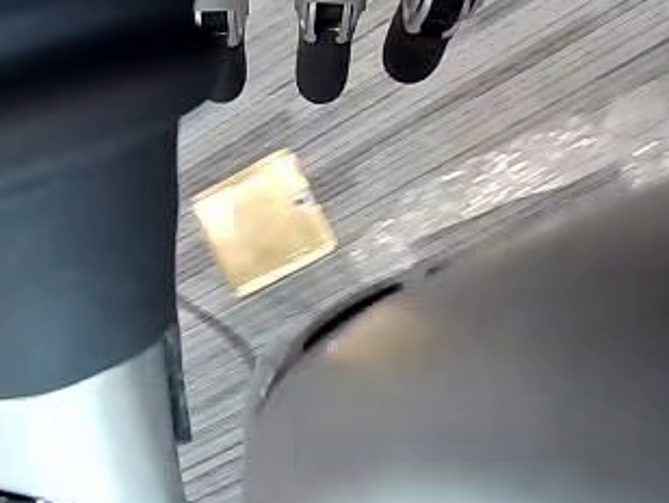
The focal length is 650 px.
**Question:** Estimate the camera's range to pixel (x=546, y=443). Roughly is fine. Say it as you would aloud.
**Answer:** six centimetres

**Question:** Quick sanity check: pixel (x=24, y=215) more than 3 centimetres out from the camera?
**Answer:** yes

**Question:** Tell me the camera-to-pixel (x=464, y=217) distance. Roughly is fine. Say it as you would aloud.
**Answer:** sixty-two centimetres

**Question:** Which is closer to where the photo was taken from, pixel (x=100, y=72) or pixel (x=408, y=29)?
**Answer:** pixel (x=100, y=72)

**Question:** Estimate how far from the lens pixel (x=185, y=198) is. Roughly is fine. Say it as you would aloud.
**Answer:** sixty-five centimetres

